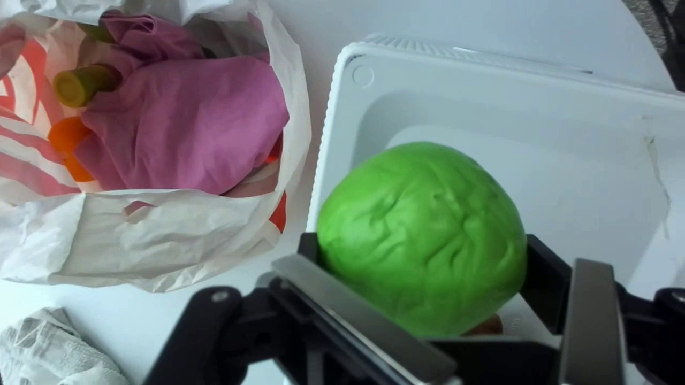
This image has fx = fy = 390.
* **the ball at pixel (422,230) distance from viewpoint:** 12 cm
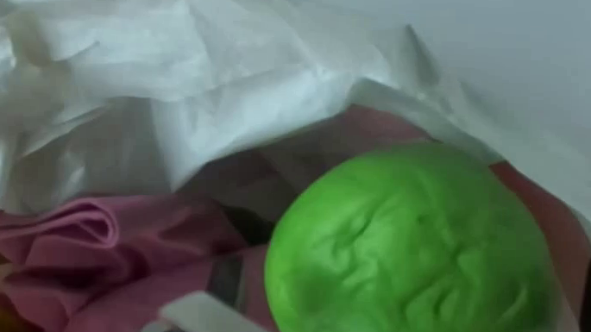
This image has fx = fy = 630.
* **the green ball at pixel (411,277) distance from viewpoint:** 12 cm
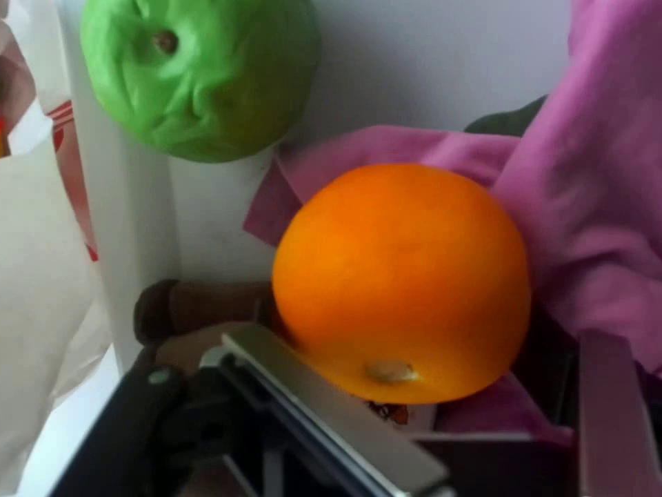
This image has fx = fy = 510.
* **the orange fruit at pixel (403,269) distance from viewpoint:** 12 cm
